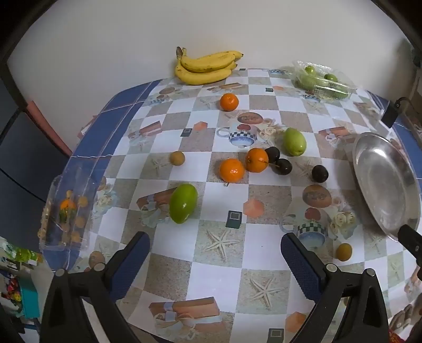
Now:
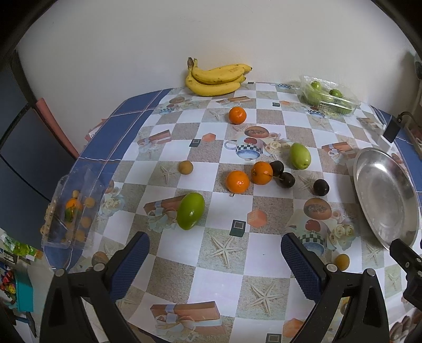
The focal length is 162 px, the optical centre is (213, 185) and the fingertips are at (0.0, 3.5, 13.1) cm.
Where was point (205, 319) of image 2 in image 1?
[204, 315]
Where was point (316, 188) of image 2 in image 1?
[315, 174]
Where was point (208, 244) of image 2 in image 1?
[203, 237]
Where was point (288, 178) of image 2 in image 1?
[285, 165]
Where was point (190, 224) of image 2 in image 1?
[183, 217]
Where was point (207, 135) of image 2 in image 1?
[198, 124]
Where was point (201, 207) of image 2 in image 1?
[194, 198]
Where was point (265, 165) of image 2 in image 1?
[260, 151]
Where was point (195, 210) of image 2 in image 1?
[187, 202]
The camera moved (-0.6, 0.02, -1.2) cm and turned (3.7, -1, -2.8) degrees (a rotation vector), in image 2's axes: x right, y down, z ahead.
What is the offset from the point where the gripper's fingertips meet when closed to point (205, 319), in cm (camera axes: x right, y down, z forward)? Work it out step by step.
Match in image 1: (204, 315)
Lens distortion: too large to triangulate
Depth by eye ≈ 15.9 cm
Right of the camera ≈ -1.1 cm
Down from the camera ≈ 17.4 cm
Offset = (right, down, depth) − fingertips = (-1.1, 17.4, 15.9) − (0.0, 3.5, 13.1) = (-1.1, 13.9, 2.8) cm
Between the fingers? no
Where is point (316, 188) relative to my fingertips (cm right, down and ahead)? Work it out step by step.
Match in image 1: (315, 174)
Lens distortion: too large to triangulate
Depth by eye ≈ 22.6 cm
Right of the camera ≈ 16.7 cm
Down from the camera ≈ 0.4 cm
Offset = (right, down, depth) − fingertips = (16.7, 0.4, 22.6) − (0.0, 3.5, 13.1) = (16.7, -3.1, 9.5) cm
Between the fingers? no
